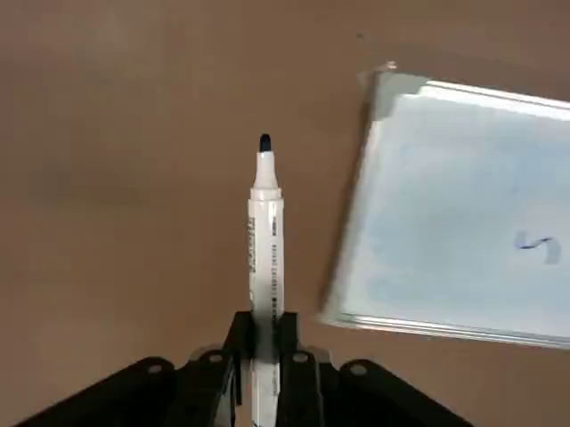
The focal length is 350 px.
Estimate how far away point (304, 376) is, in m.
0.098
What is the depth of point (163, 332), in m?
0.440
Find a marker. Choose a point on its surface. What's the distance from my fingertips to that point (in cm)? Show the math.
Where the fingertips would meet: pixel (268, 330), depth ≈ 15.6 cm
Marker: pixel (265, 200), depth ≈ 13.6 cm
Forward = object depth − fingertip depth = 13.6 − 15.6 = -2.0 cm
Right of the fingertips ≈ 0.0 cm
Down from the fingertips ≈ -5.8 cm
Total distance = √(forward² + right² + down²) = √((-2.0)² + 0.0² + (-5.8)²) = 6.1 cm
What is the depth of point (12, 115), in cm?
34.4
